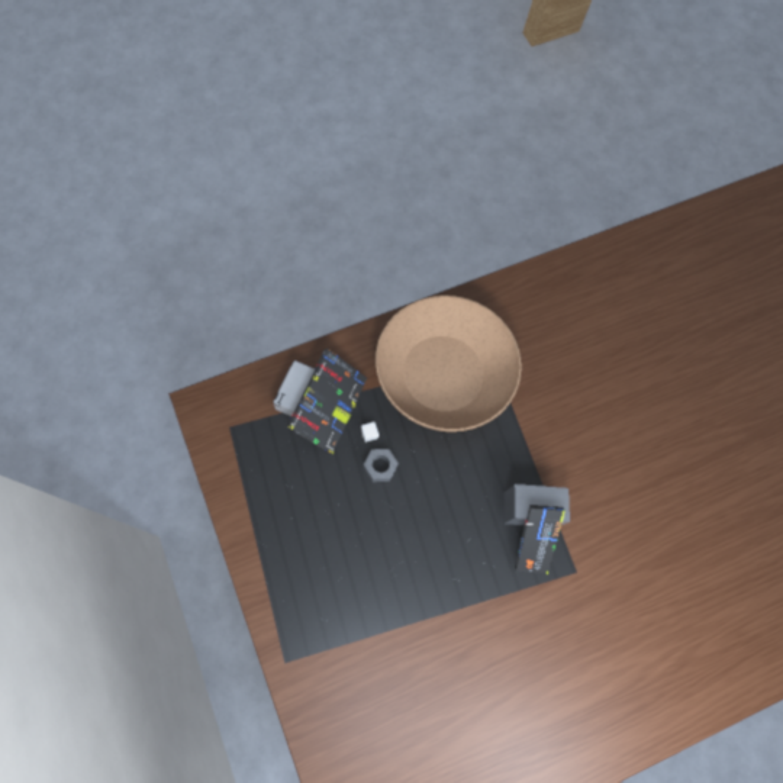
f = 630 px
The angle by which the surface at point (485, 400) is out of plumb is 51 deg.
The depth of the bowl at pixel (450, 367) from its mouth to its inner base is 4.5 cm.
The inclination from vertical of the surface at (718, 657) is 90 deg.
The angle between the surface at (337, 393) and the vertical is 52 deg.
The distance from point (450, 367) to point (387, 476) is 18.2 cm.
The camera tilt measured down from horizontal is 70 deg.
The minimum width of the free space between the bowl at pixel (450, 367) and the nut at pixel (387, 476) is 4.9 cm.
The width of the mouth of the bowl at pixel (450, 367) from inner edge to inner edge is 18.8 cm.
